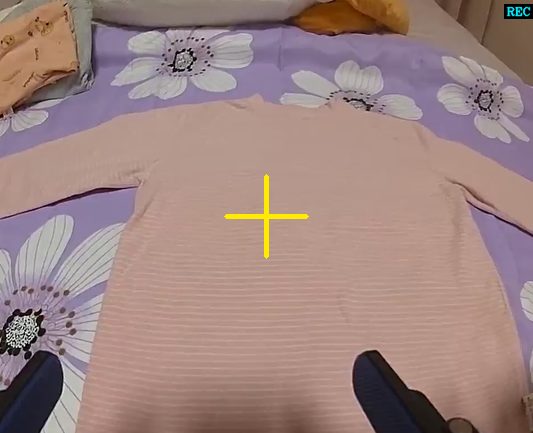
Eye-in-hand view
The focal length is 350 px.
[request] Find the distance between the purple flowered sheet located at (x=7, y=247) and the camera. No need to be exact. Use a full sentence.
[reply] From where the picture was taken, the purple flowered sheet located at (x=7, y=247) is about 11 in away.
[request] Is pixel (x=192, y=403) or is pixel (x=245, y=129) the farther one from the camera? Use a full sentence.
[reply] Comparing pixel (x=245, y=129) and pixel (x=192, y=403), the more distant object is pixel (x=245, y=129).
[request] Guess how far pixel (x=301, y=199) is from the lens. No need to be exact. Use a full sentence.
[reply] The z-distance from the camera to pixel (x=301, y=199) is 14 in.
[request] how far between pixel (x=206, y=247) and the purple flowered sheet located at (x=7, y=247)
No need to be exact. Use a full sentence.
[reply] Measured point to point, pixel (x=206, y=247) and the purple flowered sheet located at (x=7, y=247) are 8 in apart.
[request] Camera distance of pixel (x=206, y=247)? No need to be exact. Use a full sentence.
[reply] Relative to the camera, pixel (x=206, y=247) sits at a depth of 12 in.
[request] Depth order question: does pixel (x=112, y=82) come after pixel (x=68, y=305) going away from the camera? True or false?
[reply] True.
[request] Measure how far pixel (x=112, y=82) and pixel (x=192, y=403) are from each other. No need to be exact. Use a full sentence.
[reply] Pixel (x=112, y=82) and pixel (x=192, y=403) sit about 21 in from each other.
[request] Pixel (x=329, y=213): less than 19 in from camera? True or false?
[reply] True.
